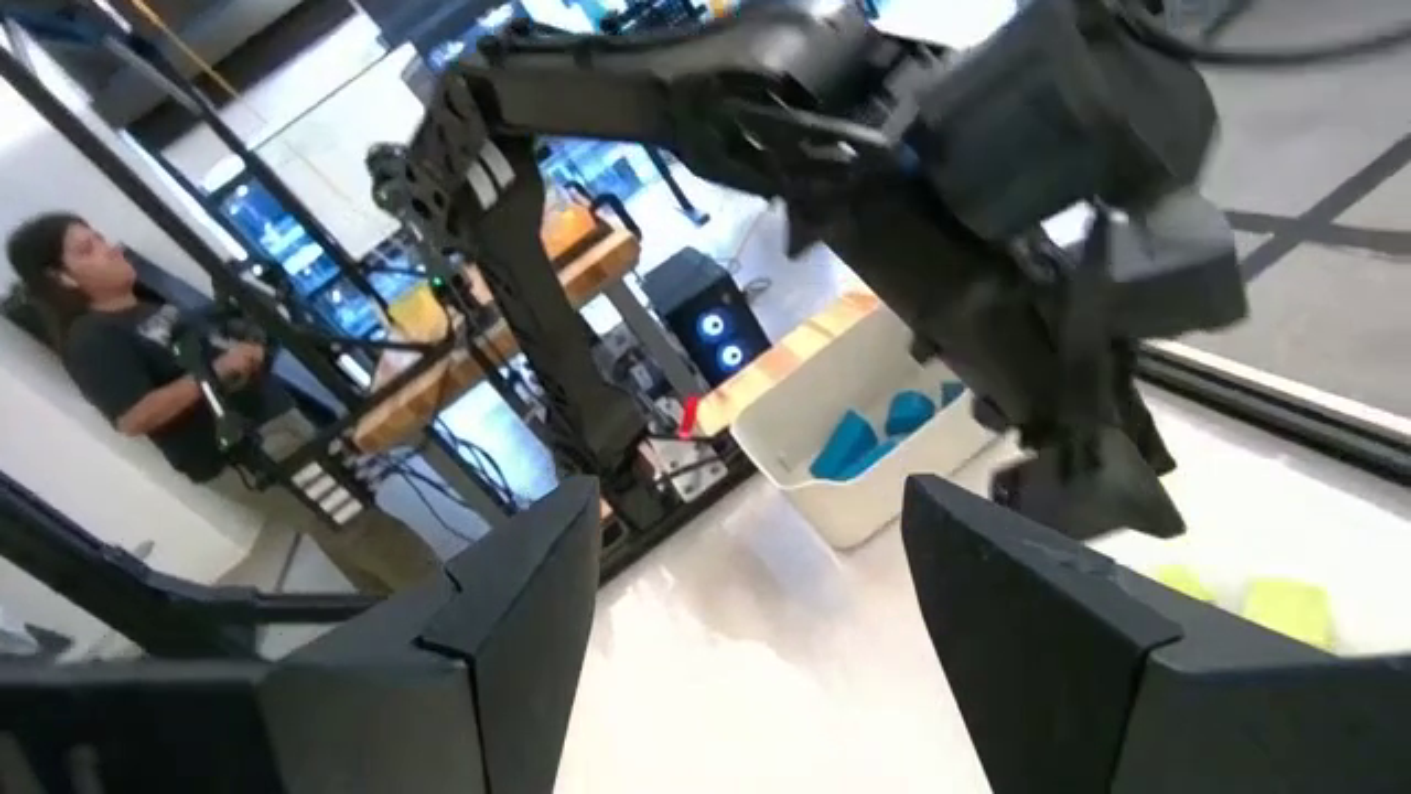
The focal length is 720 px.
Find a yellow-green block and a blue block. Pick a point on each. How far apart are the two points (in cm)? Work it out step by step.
Yellow-green block: pixel (1286, 605), depth: about 32.6 cm
Blue block: pixel (913, 404), depth: about 59.3 cm
Gap in the image plane: about 12.9 cm
Depth gap = 59.3 - 32.6 = 26.7 cm
Distance = sqrt(gap in the image plane^2 + depth gap^2) = sqrt(12.9^2 + 26.7^2) = 29.7 cm
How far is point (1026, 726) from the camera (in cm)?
7.6
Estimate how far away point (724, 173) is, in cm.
28.9
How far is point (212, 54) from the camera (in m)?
3.827
